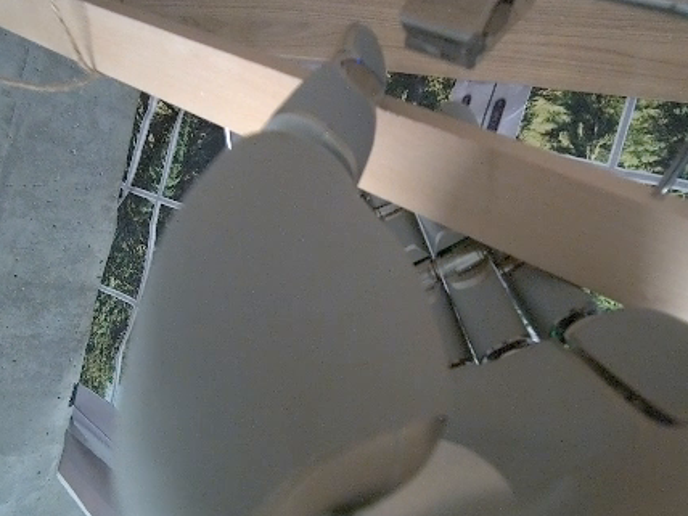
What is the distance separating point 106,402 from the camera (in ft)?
2.56

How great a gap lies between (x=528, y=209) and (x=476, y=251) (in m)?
0.02

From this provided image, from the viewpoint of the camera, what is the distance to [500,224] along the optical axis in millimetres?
116

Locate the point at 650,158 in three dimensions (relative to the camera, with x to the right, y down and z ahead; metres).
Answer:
(0.351, -0.105, 0.375)

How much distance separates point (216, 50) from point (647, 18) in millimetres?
365

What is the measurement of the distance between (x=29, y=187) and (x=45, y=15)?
0.69m

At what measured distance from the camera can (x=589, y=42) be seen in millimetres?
343

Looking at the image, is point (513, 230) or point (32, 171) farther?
point (32, 171)

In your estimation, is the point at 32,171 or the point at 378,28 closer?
the point at 378,28

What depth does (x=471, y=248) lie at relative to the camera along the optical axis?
12.5 cm

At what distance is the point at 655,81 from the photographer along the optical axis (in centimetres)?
35.5

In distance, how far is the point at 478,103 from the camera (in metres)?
0.47

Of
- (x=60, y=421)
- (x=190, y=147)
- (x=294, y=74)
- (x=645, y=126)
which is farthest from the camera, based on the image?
(x=60, y=421)

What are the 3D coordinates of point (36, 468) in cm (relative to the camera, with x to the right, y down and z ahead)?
(-68.9, 44.1, 88.4)

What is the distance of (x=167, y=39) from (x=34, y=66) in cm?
75.6

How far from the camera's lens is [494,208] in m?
0.12

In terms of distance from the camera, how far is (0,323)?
0.77 m

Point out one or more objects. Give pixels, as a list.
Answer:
- metal clip [454, 16]
- thin strand [58, 16]
